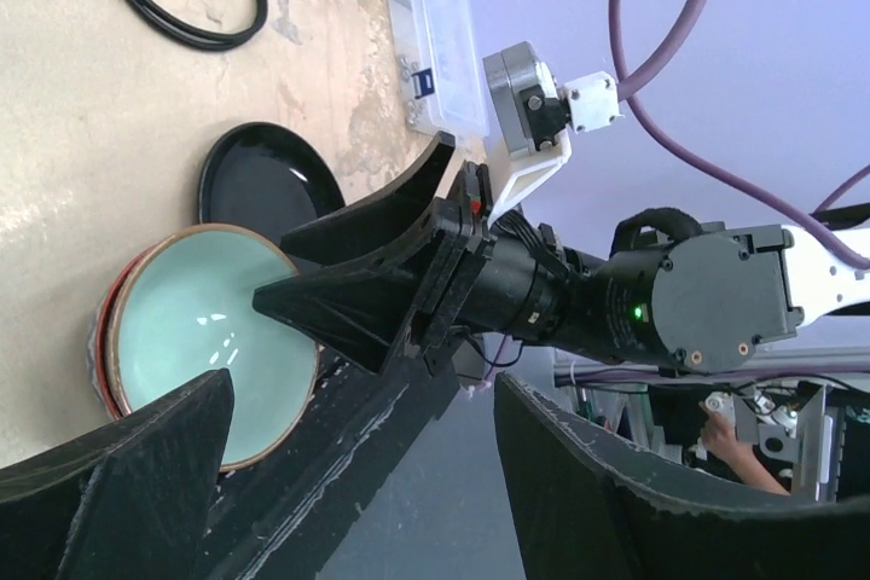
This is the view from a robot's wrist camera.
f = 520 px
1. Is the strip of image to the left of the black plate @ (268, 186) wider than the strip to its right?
No
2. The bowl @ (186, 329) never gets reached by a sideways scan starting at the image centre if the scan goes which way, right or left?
Right
